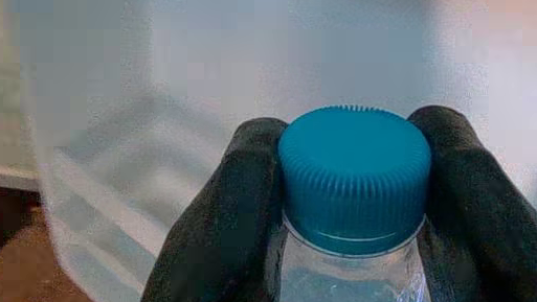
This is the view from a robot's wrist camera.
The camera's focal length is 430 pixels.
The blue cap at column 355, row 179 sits 7.0 centimetres from the camera.
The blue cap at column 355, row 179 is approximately 2.5 centimetres in width.
